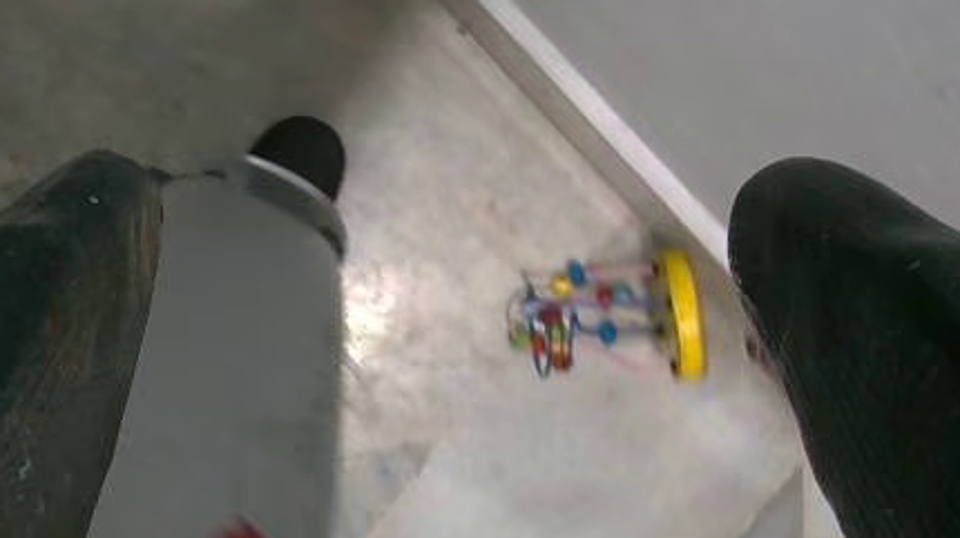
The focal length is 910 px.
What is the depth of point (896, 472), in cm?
7.3
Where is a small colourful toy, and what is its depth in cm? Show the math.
Pixel: (599, 309)
Opposite edges: (507, 312), (704, 312)
Apparent span = 704 - 507 = 197 px
True span ~ 13.7 cm
Depth = focal length * true span / apparent span = 910 * 13.7 / 197 = 63.3 cm
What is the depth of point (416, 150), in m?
0.65
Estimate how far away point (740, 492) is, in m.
0.65
